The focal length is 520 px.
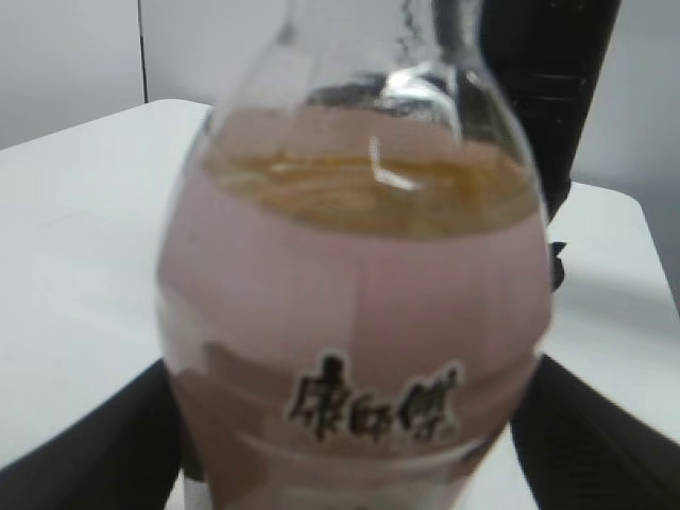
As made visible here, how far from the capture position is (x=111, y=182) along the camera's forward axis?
0.480 meters

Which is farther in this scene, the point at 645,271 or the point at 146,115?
the point at 146,115

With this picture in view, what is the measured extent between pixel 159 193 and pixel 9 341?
0.199 metres

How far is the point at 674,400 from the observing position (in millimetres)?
305

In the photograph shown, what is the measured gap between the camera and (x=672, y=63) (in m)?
0.506

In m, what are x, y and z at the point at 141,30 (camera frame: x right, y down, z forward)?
(-0.254, -0.265, 0.675)

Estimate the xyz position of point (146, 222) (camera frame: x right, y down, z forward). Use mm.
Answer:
(-158, -12, 427)

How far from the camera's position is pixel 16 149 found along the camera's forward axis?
52.1 cm

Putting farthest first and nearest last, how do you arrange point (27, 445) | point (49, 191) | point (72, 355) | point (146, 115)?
1. point (146, 115)
2. point (49, 191)
3. point (72, 355)
4. point (27, 445)

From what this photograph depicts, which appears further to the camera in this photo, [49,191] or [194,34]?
[194,34]

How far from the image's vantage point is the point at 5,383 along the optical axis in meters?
0.274

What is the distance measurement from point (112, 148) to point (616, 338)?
1.606ft

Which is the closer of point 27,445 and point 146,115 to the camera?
point 27,445

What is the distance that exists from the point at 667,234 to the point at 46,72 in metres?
0.711

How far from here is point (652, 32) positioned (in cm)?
49.9

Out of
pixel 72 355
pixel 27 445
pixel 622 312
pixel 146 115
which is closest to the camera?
pixel 27 445

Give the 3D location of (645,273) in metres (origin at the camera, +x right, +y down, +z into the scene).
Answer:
(0.246, 0.029, 0.425)

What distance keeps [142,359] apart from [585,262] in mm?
343

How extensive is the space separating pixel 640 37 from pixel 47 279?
550 millimetres

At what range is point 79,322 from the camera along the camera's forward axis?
1.048 feet

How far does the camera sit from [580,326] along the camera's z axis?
0.357 metres

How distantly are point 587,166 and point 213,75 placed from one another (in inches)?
18.10

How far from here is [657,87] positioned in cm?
51.9
